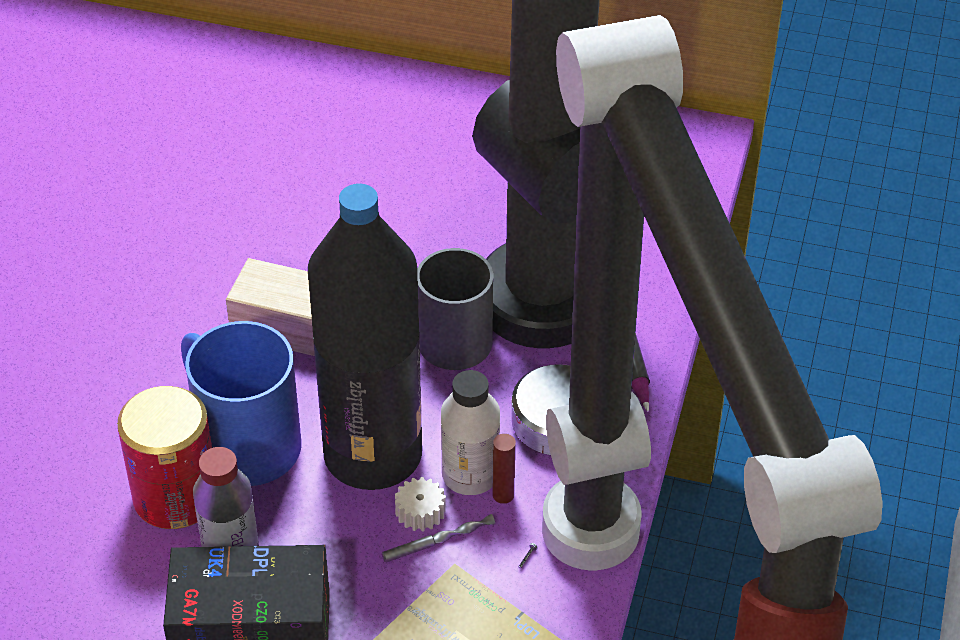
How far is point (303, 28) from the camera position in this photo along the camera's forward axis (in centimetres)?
211.4

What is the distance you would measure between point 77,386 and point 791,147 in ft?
4.73

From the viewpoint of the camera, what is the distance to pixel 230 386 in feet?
5.71

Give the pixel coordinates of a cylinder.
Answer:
(504, 468)

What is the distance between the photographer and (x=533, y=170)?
166.3 centimetres

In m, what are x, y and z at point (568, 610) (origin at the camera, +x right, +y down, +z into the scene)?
(0.073, 0.241, 1.624)

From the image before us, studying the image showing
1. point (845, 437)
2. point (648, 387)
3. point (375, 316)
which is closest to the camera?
point (845, 437)

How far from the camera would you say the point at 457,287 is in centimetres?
181.8

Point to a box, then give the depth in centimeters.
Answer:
[247, 593], 155.1 centimeters

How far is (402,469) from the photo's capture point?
1.70m

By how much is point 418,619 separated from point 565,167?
0.40 meters

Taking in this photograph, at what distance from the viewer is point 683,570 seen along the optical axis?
2.40m

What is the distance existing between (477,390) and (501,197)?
1.238 ft

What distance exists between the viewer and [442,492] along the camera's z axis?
168.3cm

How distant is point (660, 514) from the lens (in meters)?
2.46

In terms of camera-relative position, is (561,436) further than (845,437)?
Yes

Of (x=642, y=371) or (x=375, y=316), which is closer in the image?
(x=375, y=316)

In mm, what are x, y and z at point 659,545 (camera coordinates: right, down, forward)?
(222, 279, 2424)

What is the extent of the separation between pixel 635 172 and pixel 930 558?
4.173 feet
